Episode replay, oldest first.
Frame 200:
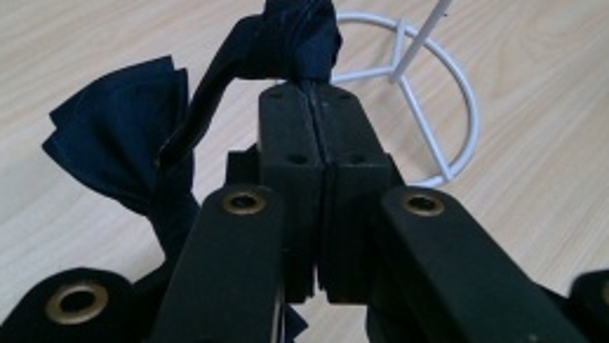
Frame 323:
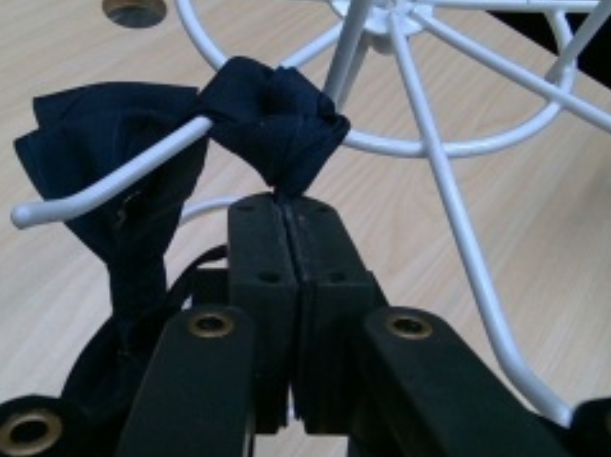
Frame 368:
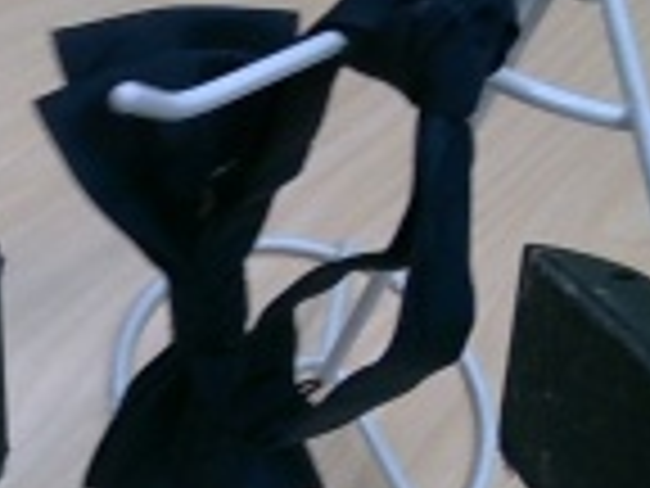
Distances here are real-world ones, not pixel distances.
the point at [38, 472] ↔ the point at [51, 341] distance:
4.9 cm.
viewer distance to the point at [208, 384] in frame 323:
6.4 cm.
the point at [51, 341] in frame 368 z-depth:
33.2 cm.
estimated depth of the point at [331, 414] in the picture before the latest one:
8.8 cm.
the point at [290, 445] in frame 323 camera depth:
27.9 cm.
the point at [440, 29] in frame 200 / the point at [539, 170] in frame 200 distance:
12.3 cm.
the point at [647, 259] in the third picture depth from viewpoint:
44.0 cm.
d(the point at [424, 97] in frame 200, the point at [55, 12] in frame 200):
24.6 cm.
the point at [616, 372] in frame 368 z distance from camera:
9.1 cm.
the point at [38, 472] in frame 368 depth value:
30.3 cm.
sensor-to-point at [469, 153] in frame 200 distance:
33.1 cm.
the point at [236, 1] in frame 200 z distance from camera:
34.4 cm.
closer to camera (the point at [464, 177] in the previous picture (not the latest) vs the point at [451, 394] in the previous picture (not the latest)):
The point at [451, 394] in the previous picture (not the latest).
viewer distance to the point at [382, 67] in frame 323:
45.5 cm.
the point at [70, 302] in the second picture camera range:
28.6 cm.
